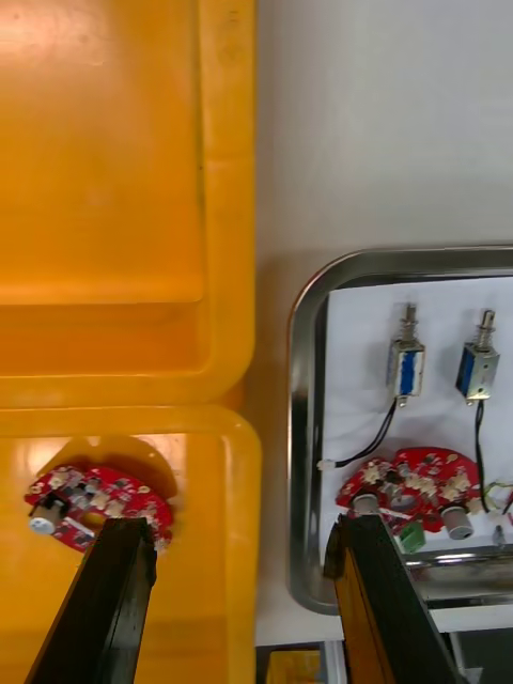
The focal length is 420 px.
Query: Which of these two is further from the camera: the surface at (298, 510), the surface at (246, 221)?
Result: the surface at (298, 510)
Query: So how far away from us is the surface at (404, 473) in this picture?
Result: 254 millimeters
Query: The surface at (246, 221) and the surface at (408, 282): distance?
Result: 118 millimeters
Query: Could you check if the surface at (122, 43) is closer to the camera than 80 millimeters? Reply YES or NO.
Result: NO
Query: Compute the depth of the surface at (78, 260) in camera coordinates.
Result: 208 millimeters
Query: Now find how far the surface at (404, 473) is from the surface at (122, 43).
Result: 267 millimeters
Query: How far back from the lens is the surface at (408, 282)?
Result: 222 millimeters
